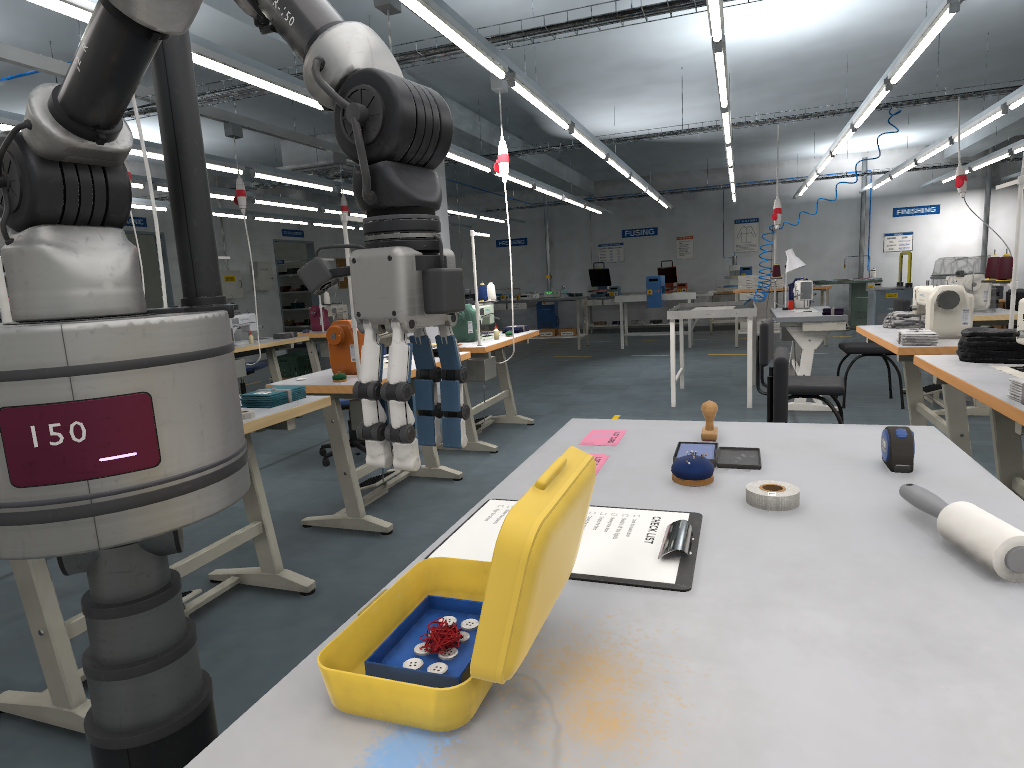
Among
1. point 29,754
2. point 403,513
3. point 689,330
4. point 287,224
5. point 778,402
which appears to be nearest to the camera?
point 29,754

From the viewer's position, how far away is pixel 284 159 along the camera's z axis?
764.9 centimetres

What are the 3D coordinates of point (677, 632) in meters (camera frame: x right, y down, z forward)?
(0.156, 0.235, 0.598)

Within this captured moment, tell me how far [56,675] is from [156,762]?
4.028 feet

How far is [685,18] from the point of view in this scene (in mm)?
4634

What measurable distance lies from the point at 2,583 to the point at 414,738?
321.5cm

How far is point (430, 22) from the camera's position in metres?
2.609

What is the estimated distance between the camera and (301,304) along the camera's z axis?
42.798ft

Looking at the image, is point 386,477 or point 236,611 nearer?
point 236,611

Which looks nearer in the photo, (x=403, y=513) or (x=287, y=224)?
(x=403, y=513)

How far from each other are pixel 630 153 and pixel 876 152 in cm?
452.2

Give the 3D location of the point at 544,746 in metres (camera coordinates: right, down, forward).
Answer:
(0.024, 0.265, 0.463)

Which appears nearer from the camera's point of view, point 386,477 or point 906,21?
point 386,477

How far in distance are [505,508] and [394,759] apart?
0.492 meters

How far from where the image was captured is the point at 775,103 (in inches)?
284.55

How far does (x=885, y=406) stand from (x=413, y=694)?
18.418ft

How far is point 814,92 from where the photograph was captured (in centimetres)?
685.4

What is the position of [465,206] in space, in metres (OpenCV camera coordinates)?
(-0.986, -3.765, 13.423)

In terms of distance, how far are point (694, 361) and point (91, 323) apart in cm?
809.3

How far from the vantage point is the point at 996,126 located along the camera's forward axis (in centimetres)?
831.4

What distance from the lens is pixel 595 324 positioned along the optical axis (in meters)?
12.436

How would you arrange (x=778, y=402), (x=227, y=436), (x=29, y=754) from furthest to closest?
(x=778, y=402) → (x=29, y=754) → (x=227, y=436)

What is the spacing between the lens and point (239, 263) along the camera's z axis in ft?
33.050
